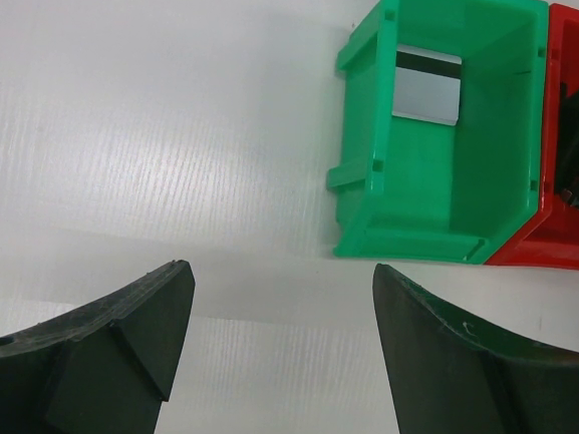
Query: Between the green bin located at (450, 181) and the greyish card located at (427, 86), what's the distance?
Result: 8.0 cm
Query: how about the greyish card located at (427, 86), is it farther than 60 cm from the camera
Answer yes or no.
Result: No
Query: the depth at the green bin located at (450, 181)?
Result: 32.8 cm
